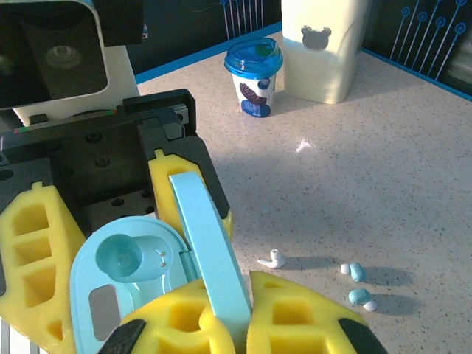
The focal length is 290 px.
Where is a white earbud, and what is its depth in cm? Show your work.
Location: (274, 259)
Edge pixels: (265, 266), (282, 254)
Apparent size = √((282 - 265)² + (266 - 254)²) = 21 px
Real size ≈ 2.5 cm
Distance from the camera = focal length × real size / apparent size = 290 × 2.5 / 21 = 34.5 cm
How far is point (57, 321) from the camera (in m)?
0.09
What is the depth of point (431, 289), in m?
0.31
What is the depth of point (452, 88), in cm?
53.8
